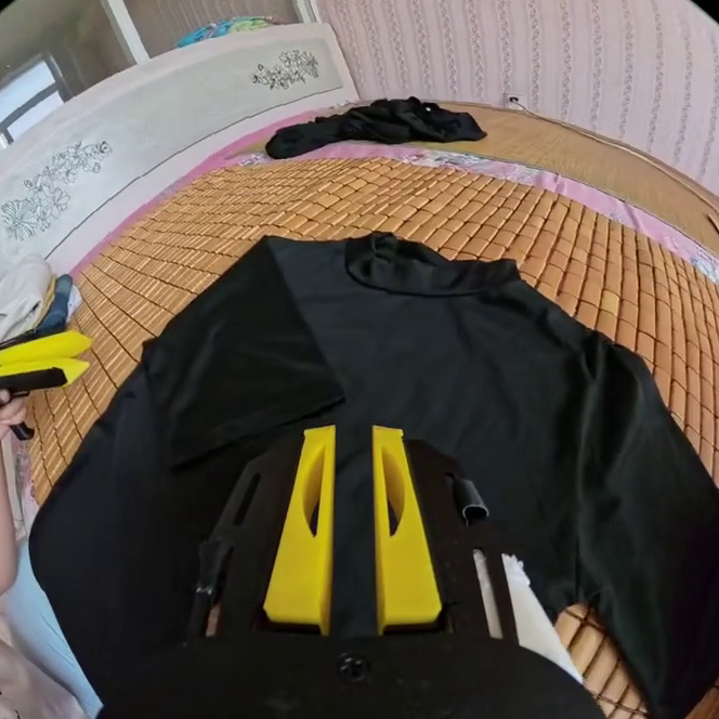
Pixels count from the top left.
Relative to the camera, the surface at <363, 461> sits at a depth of 10.3 inches.
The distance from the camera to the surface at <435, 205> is 21.0 inches.
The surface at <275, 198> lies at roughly 26.8 inches from the camera.
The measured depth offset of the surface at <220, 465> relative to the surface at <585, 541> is 3.6 inches.
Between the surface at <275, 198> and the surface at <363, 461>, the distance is 26.3 inches.
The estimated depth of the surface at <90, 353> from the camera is 18.3 inches.
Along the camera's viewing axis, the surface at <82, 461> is 11.8 inches out.
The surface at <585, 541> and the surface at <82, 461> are 23.3 inches apart.
